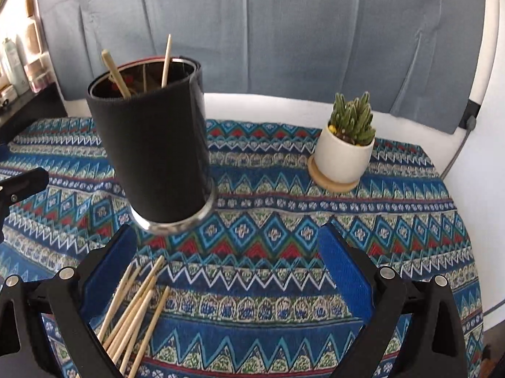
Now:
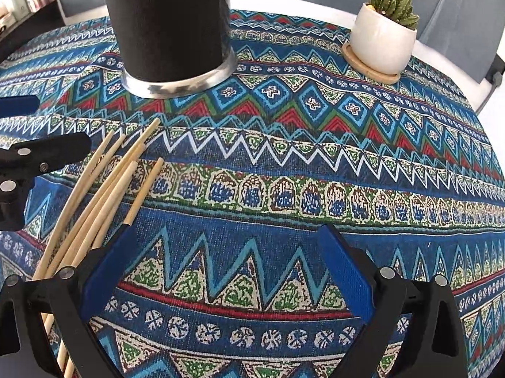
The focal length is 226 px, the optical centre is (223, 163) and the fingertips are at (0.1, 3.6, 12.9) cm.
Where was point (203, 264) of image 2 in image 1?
[199, 350]
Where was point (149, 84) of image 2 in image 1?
[151, 223]
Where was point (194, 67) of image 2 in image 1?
[184, 211]
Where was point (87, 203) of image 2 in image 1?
[122, 313]
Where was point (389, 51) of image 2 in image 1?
[347, 166]
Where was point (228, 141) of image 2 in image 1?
[211, 275]
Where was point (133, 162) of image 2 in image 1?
[151, 290]
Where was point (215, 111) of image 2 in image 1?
[202, 249]
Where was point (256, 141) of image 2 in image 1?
[230, 274]
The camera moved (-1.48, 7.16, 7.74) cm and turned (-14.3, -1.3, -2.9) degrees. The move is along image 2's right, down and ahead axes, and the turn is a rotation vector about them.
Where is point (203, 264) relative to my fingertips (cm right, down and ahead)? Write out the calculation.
In image 1: (199, 350)
Lens distortion: too large to triangulate
Depth by eye ≈ 10.8 cm
Right of the camera ≈ -1.1 cm
Down from the camera ≈ 5.3 cm
Offset = (right, down, depth) - fingertips = (-1.1, 5.3, 10.8) - (0.1, 3.6, 12.9) = (-1.2, 1.7, -2.1) cm
Is that point where the fingertips would close? maybe
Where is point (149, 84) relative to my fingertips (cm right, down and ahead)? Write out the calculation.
In image 1: (151, 223)
Lens distortion: too large to triangulate
Depth by eye ≈ 17.6 cm
Right of the camera ≈ -6.3 cm
Down from the camera ≈ -6.7 cm
Offset = (right, down, depth) - fingertips = (-6.3, -6.7, 17.6) - (0.1, 3.6, 12.9) = (-6.4, -10.3, 4.7) cm
Is that point where the fingertips would close? no
